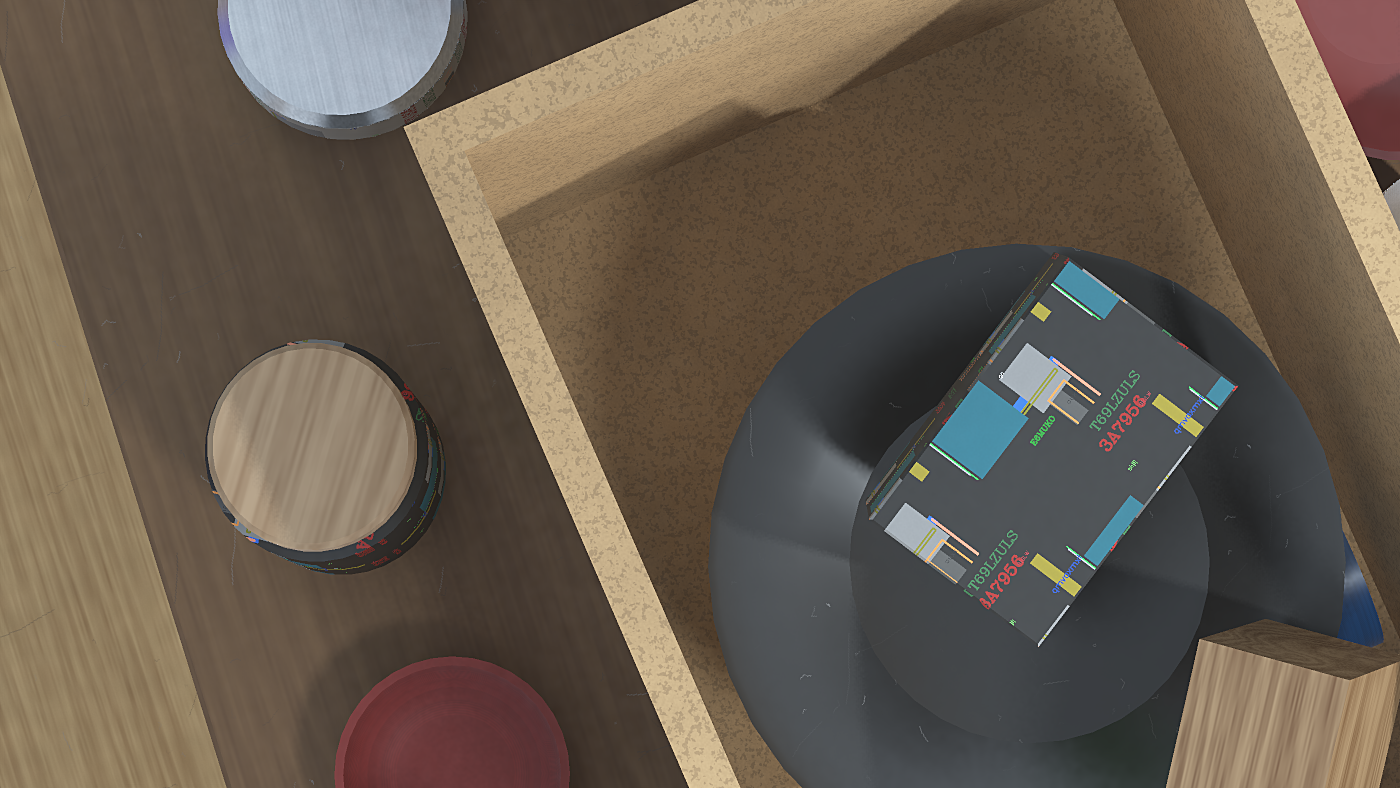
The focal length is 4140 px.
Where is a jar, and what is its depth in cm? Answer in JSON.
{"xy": [325, 457], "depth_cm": 132.3}
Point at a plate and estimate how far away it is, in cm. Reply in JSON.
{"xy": [921, 651], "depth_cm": 135.4}
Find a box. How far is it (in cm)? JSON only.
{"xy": [1048, 447], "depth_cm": 125.0}
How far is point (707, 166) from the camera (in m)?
1.454
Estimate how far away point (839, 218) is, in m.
1.453
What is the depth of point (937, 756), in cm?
134.9
